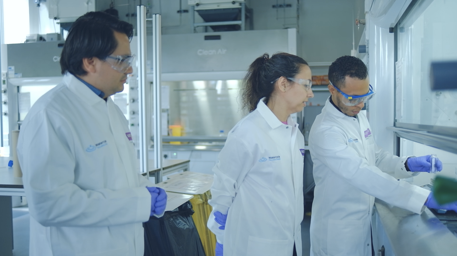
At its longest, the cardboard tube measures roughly 0.24 meters.
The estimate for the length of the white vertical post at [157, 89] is 0.96 meters.
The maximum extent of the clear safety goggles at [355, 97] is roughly 0.18 meters.
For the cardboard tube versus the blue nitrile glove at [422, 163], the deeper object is the cardboard tube.
